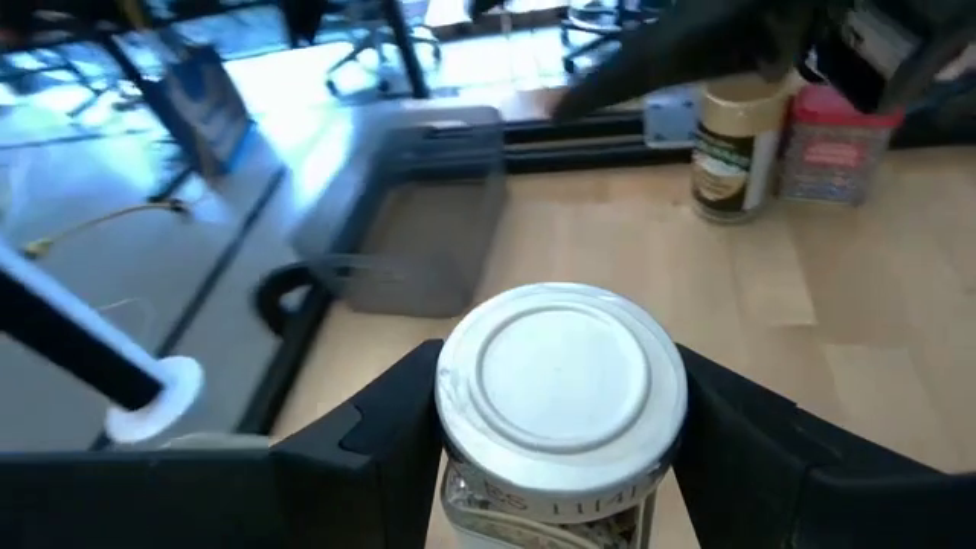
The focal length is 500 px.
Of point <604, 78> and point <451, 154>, point <451, 154> is lower.
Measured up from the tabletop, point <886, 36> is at 0.23 m.
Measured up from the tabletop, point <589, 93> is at 0.22 m.
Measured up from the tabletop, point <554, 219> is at 0.00 m.
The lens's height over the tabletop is 0.31 m.
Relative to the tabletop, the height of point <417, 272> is 0.06 m.
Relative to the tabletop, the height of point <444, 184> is 0.00 m.
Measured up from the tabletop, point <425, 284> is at 0.04 m.
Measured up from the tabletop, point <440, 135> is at 0.05 m.
